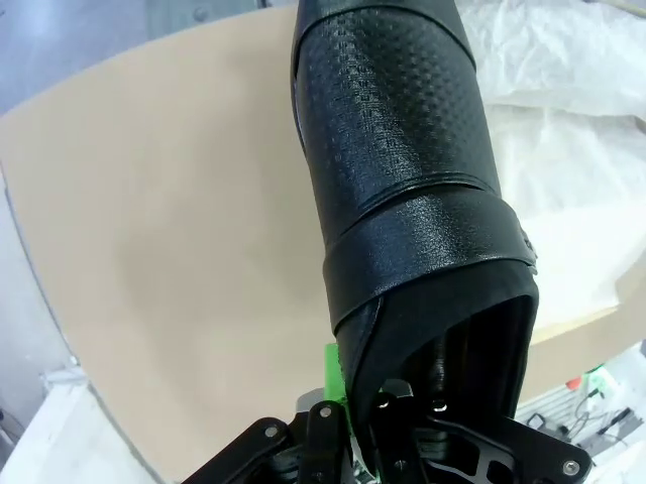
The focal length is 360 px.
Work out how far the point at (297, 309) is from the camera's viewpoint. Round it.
approximately 0.41 m
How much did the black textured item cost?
The photo can't show what it cost.
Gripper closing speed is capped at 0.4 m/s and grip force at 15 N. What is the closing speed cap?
The closing speed is capped at 0.4 m/s.
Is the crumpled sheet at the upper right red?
No, the crumpled sheet at the upper right is white.
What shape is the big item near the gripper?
Roughly a tapered tube
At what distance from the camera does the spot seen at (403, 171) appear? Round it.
approximately 0.10 m
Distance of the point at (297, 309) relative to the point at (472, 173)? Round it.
approximately 0.32 m
